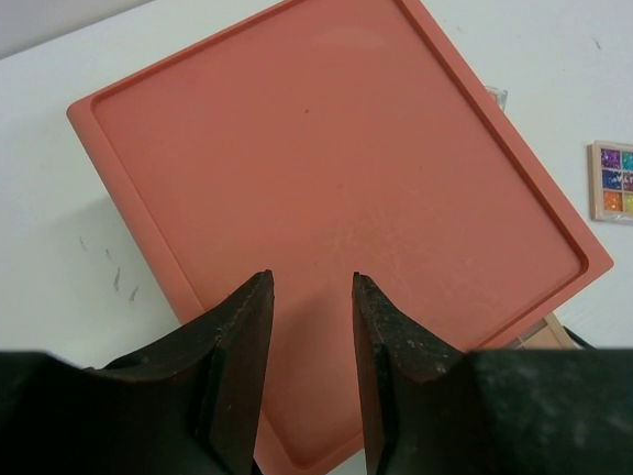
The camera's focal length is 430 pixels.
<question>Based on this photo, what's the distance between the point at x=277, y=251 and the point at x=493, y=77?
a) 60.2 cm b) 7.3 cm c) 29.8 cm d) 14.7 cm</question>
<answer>c</answer>
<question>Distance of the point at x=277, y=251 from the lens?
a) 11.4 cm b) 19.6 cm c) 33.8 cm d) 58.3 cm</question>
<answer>b</answer>
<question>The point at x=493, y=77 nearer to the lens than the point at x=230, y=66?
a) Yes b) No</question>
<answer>b</answer>
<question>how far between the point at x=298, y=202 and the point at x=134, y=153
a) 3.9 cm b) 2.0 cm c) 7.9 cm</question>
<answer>c</answer>
